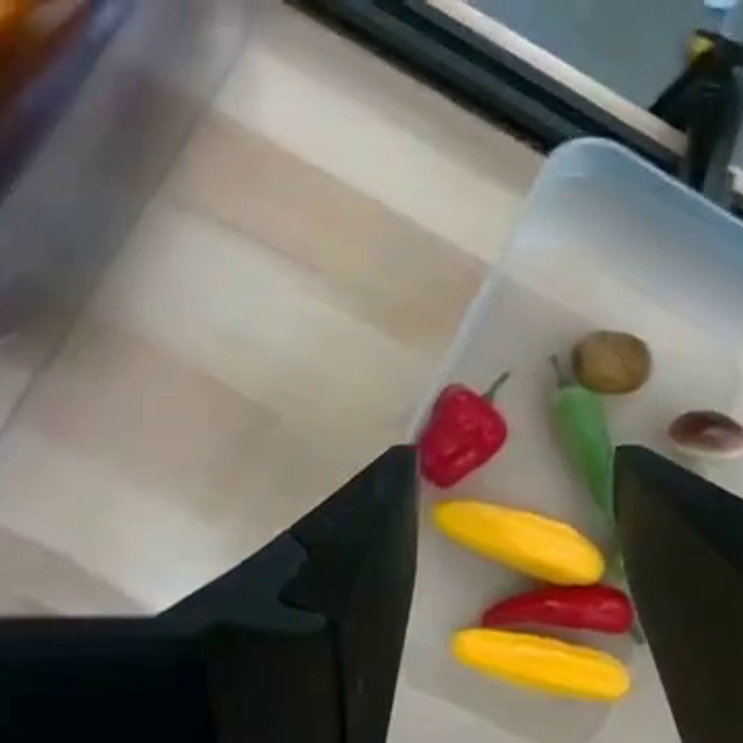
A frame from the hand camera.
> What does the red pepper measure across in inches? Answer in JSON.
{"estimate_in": 1.0}
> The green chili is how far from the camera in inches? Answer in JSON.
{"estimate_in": 9.7}
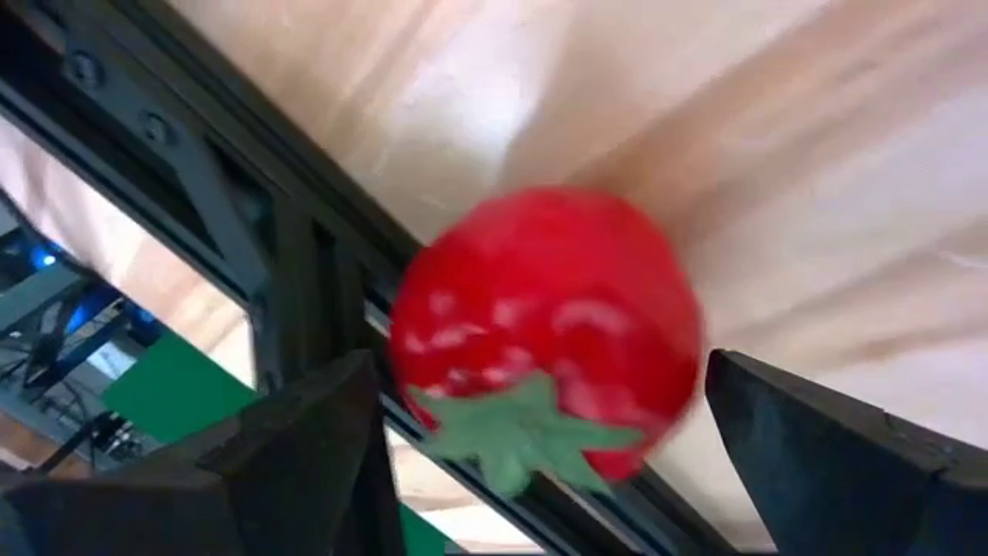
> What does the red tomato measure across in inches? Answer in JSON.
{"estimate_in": 2.5}
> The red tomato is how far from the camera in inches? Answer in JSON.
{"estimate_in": 3.5}
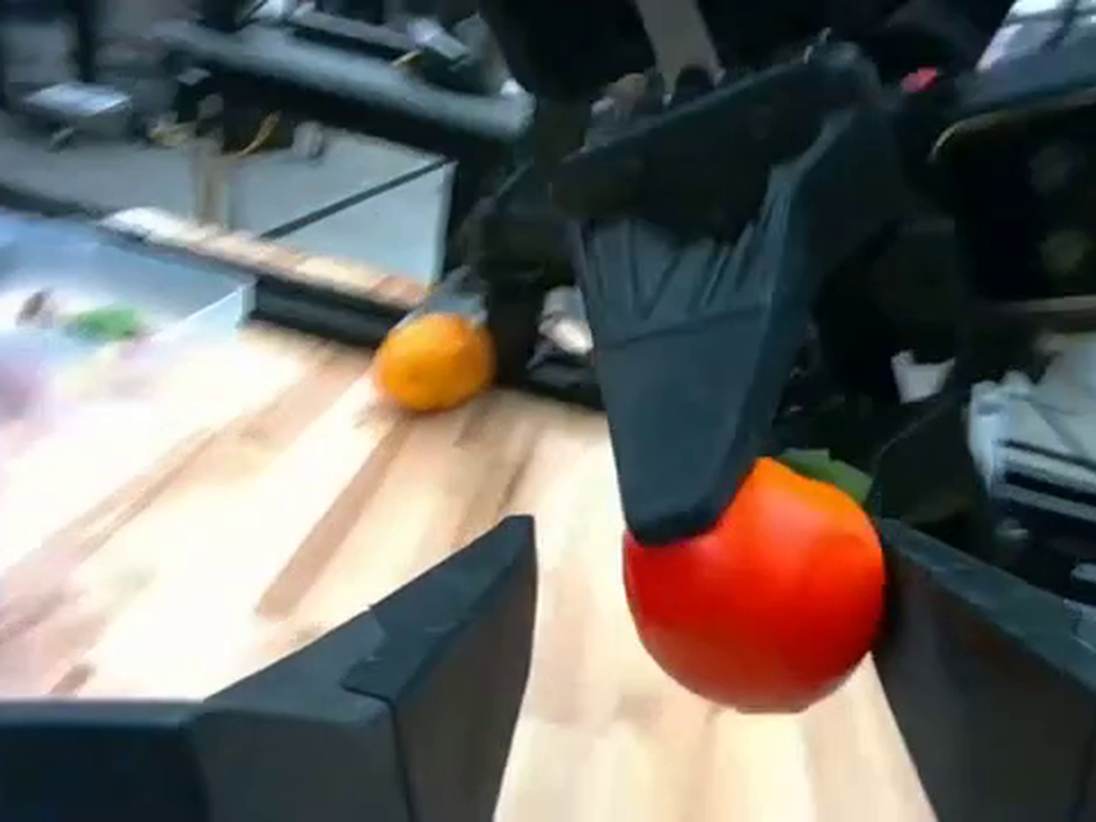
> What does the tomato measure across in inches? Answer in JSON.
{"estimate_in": 1.3}
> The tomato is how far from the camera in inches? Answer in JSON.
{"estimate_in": 3.4}
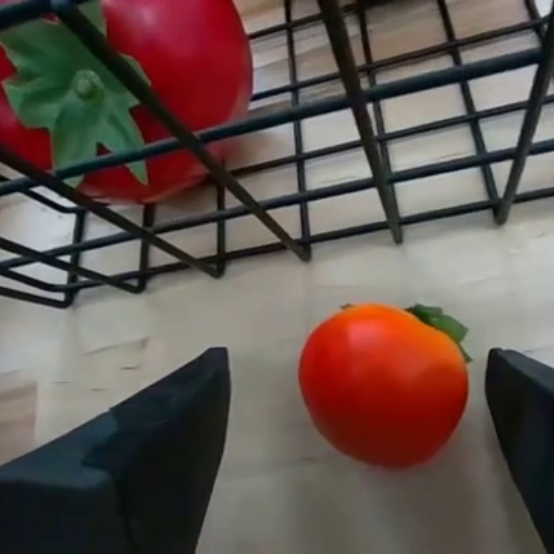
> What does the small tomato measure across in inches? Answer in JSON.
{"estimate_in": 1.3}
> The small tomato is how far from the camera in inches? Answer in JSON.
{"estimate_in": 3.6}
